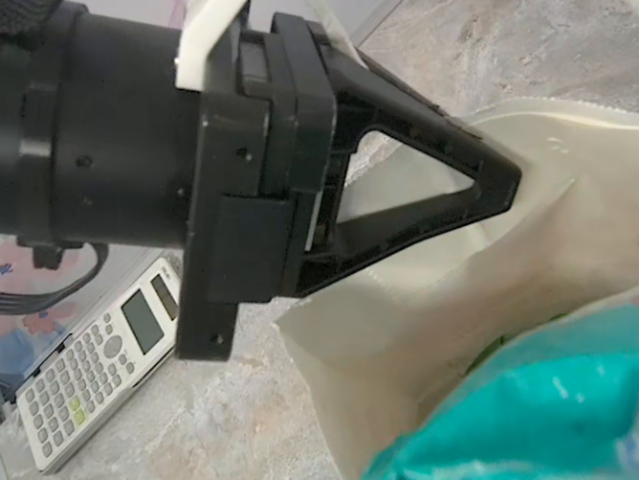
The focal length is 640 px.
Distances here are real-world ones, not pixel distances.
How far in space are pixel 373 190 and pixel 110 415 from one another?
41.8 centimetres

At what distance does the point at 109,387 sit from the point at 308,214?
1.437 feet

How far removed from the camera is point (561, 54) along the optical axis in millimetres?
504

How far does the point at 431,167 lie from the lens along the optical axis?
0.198 metres

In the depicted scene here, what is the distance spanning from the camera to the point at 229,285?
0.158 m

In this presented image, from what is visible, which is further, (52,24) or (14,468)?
(14,468)

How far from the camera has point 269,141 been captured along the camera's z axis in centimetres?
14.1

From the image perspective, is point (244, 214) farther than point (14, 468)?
No

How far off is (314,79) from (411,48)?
45.4cm

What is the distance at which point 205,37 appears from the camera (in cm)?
15.0

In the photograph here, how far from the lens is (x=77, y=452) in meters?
0.553

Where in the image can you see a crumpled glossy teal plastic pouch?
[579, 465]

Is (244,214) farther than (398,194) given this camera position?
No

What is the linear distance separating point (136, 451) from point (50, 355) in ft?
0.542

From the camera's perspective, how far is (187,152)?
6.19 inches

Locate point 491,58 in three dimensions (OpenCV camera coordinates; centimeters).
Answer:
(14.9, -14.7, 53.3)

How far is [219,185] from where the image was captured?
0.470 ft

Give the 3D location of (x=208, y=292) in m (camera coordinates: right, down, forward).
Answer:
(-0.025, 0.011, 0.157)
